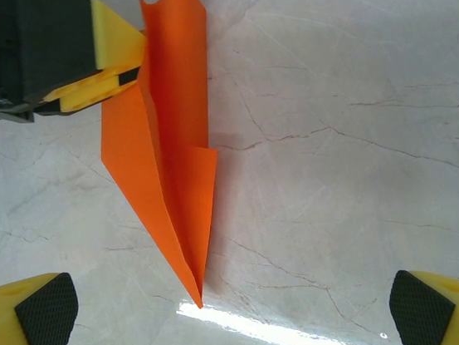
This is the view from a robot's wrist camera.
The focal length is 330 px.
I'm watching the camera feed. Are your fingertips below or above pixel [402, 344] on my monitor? above
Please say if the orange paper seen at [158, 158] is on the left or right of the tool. left
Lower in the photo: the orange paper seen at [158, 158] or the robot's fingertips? the robot's fingertips
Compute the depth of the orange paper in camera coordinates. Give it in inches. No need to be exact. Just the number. 8
